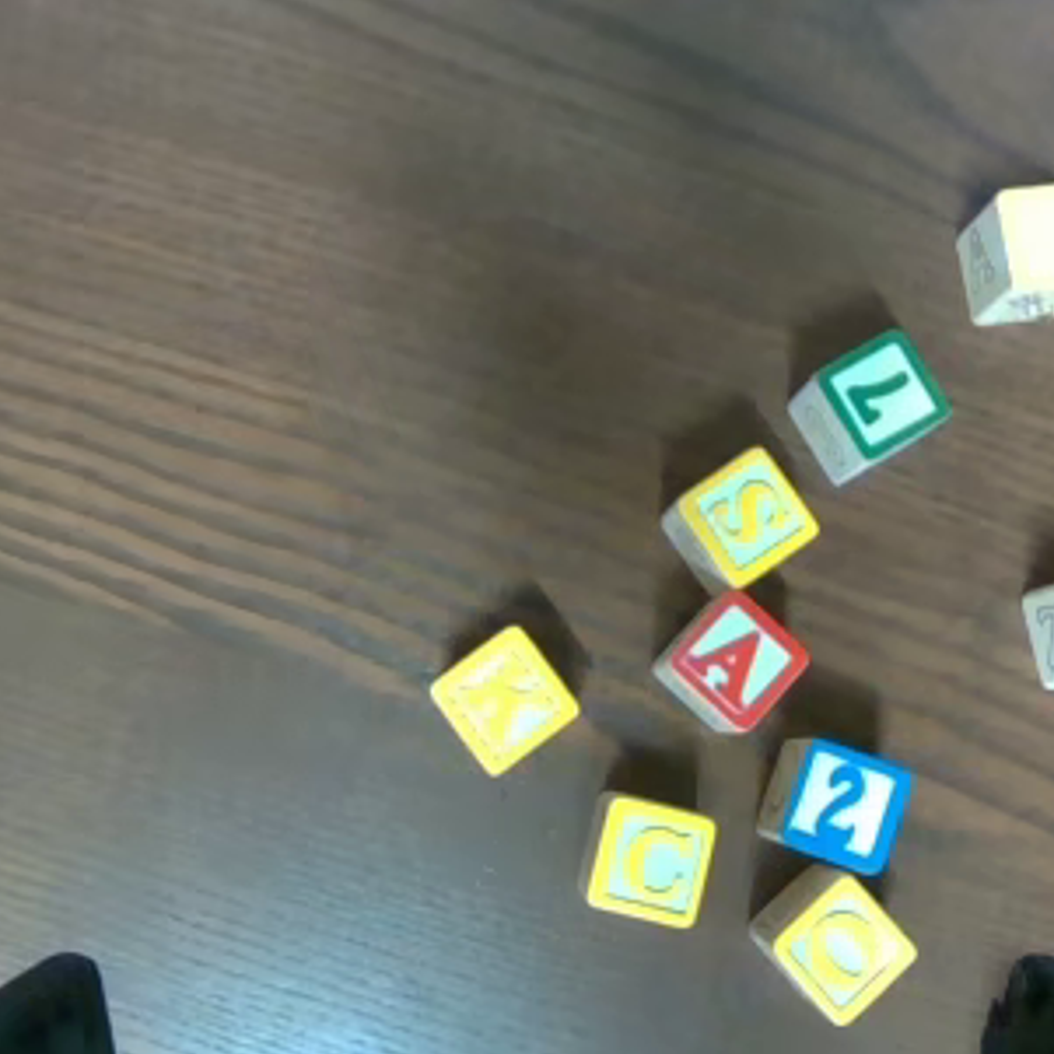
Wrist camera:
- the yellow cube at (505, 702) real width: 1.2 inches
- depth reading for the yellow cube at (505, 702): 12.0 inches
